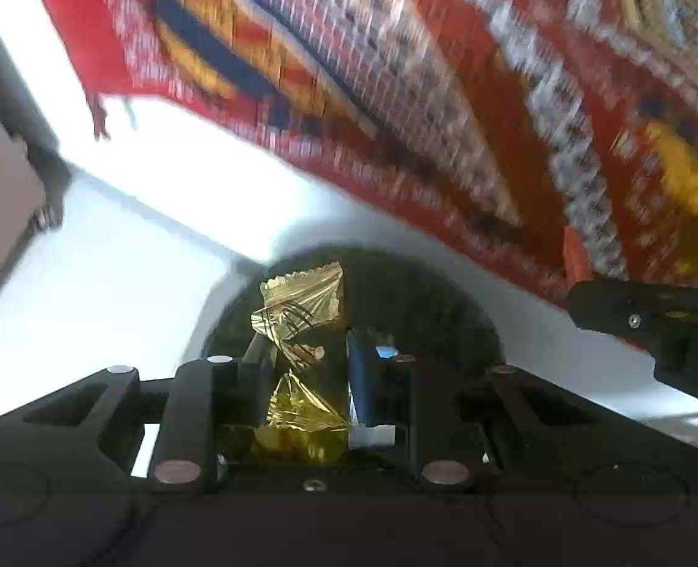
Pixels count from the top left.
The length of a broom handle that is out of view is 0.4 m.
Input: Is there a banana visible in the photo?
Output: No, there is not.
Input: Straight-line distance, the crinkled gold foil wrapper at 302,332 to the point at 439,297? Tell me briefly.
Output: Just about 36 cm.
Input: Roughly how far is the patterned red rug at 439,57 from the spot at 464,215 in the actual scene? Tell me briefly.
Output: Estimated: 15 cm.
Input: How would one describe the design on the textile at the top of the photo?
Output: It has multicoloured bands with woven geometric patterns.
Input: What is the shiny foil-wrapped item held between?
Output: The gripper's two fingers
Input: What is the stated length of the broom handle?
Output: The stated length of the broom handle is 0.4 m.
